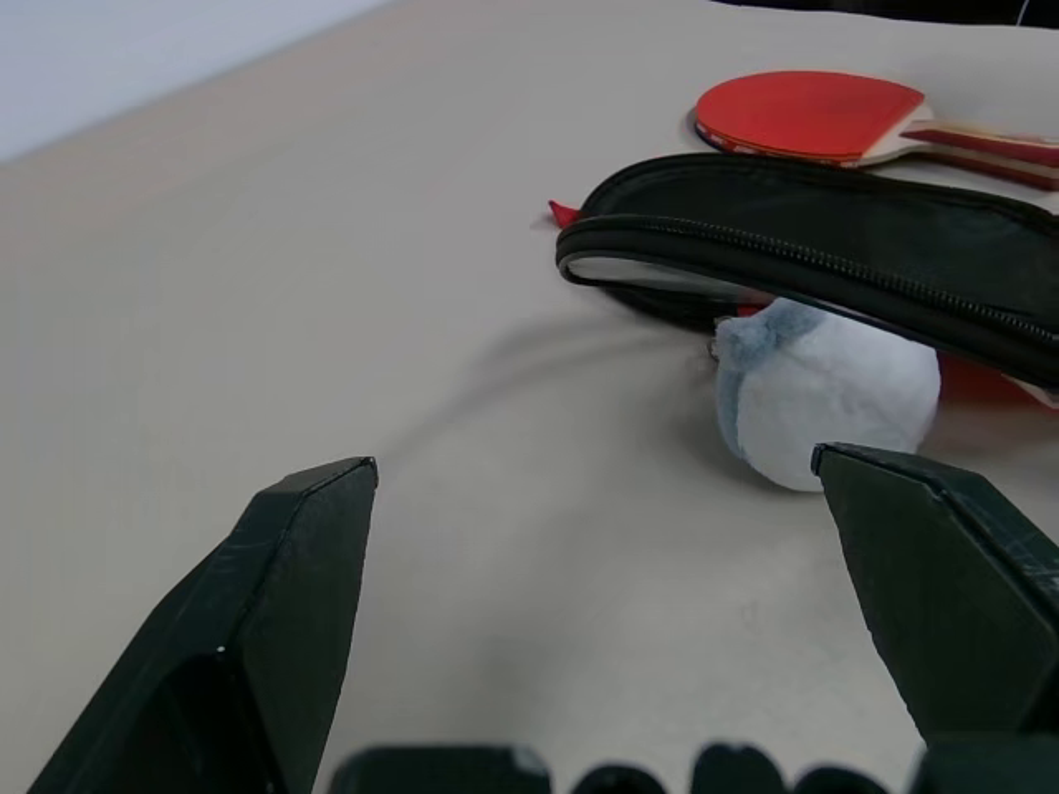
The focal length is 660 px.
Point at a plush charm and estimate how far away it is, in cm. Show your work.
Pixel: (811, 376)
Edges: (719, 373), (923, 435)
Span in the image = √((923 - 719)² + (435 - 373)²) = 213 px
Real span ≈ 6.2 cm
Distance = focal length × real span / span in the image = 660 × 6.2 / 213 = 19.2 cm
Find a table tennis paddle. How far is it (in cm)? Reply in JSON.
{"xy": [857, 133], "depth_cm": 40.0}
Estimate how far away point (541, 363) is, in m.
0.29
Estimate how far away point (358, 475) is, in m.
0.10
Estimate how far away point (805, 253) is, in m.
0.15
